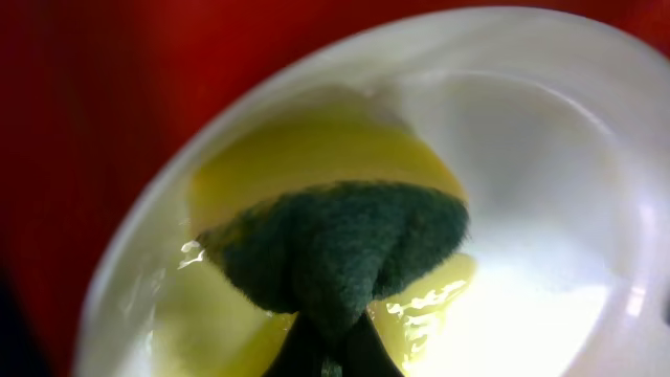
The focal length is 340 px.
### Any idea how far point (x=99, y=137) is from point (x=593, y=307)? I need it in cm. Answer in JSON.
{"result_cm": 16.8}

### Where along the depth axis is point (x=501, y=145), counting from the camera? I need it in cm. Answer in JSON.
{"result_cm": 10.4}

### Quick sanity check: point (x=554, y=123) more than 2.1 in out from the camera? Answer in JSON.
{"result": true}

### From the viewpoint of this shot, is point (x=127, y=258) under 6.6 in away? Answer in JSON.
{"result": true}

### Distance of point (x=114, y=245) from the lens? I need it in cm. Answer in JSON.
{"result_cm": 8.4}

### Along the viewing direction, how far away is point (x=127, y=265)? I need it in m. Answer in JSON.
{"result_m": 0.086}

